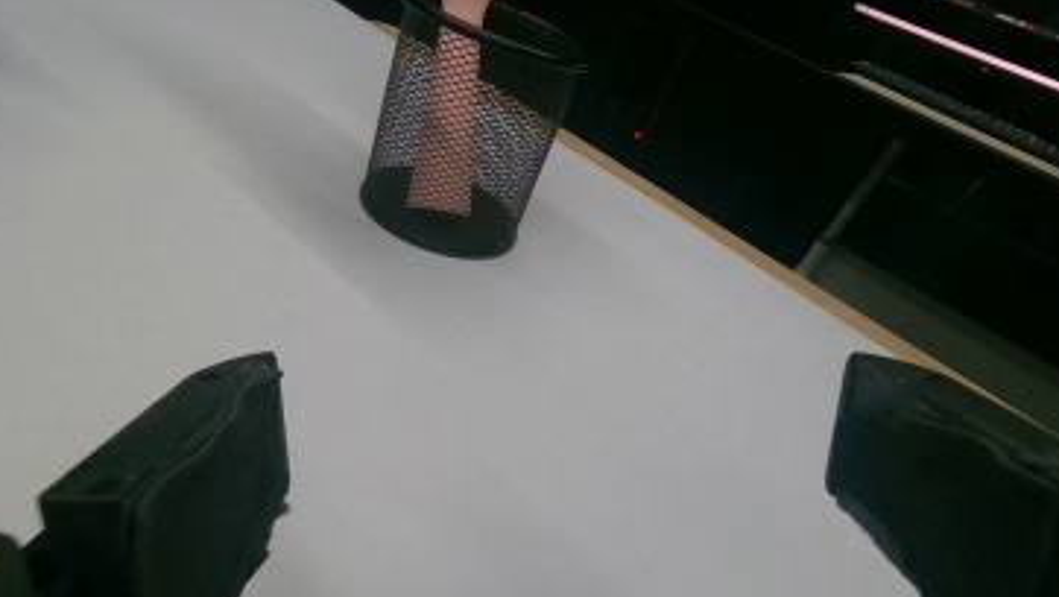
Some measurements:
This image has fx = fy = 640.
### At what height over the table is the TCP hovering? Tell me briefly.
The fingertips are 8.0 cm off the table.

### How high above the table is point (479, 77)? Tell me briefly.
Point (479, 77) is 8.1 cm above the table.

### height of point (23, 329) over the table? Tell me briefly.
Point (23, 329) is 0.0 cm above the table.

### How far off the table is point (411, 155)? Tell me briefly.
Measured up from the table, point (411, 155) is at 3.9 cm.

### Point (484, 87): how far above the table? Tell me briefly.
Measured up from the table, point (484, 87) is at 7.8 cm.

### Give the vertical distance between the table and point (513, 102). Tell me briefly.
Measured up from the table, point (513, 102) is at 7.6 cm.

